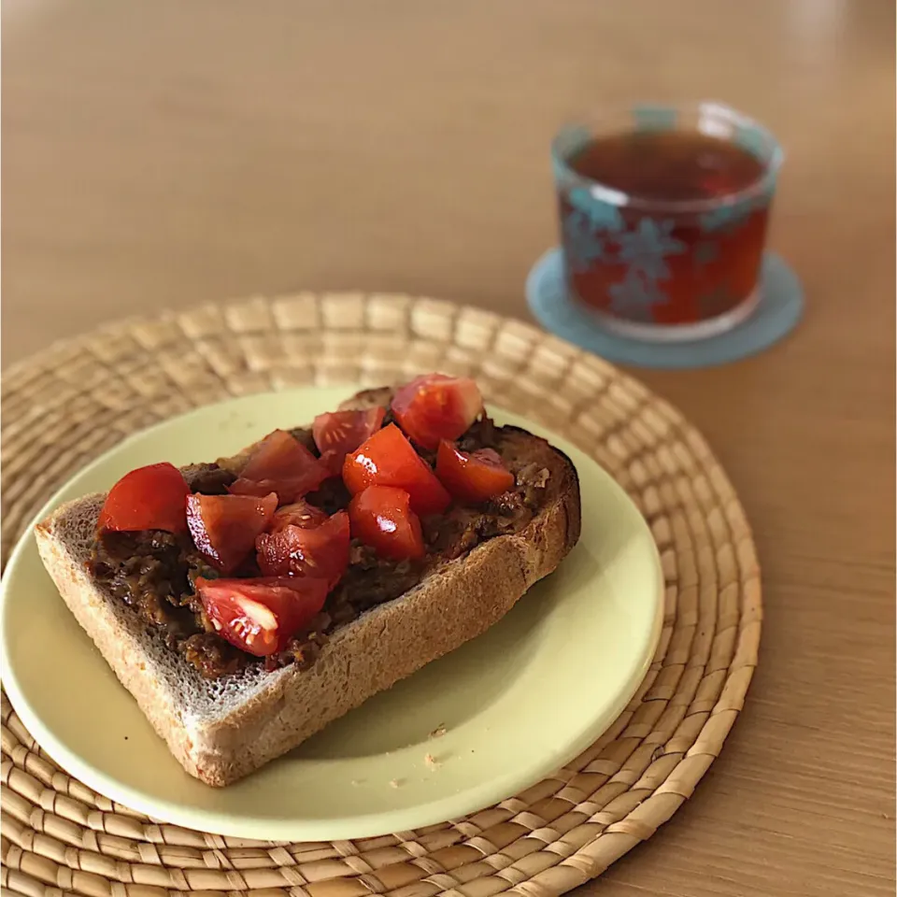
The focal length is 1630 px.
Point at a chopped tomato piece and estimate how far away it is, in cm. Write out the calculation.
Position in the image: (261, 609)
Edge pixels: (205, 610), (323, 605)
Size in pixels = sqrt((323 - 205)^2 + (610 - 605)^2) = 118 px
Physical size: about 2.9 cm
Distance from the camera = focal length * physical size / size in pixels = 1630 * 2.9 / 118 = 40.1 cm
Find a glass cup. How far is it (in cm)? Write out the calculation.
Position in the image: (665, 221)
Edge pixels: (662, 339), (669, 106)
Size in pixels = sqrt((669 - 662)^2 + (339 - 106)^2) = 233 px
Physical size: about 7.9 cm
Distance from the camera = focal length * physical size / size in pixels = 1630 * 7.9 / 233 = 55.3 cm
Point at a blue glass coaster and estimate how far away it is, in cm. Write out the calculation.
Position in the image: (677, 353)
Edge pixels: (533, 314), (795, 323)
Size in pixels = sqrt((795 - 533)^2 + (323 - 314)^2) = 262 px
Physical size: about 9.1 cm
Distance from the camera = focal length * physical size / size in pixels = 1630 * 9.1 / 262 = 56.6 cm
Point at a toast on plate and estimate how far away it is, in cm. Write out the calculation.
Position in the image: (308, 565)
Edge pixels: (99, 647), (574, 468)
Size in pixels = sqrt((574 - 99)^2 + (647 - 468)^2) = 508 px
Physical size: about 13.2 cm
Distance from the camera = focal length * physical size / size in pixels = 1630 * 13.2 / 508 = 42.4 cm
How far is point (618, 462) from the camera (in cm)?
50.1
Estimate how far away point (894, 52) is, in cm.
76.3
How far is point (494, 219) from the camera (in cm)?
63.8
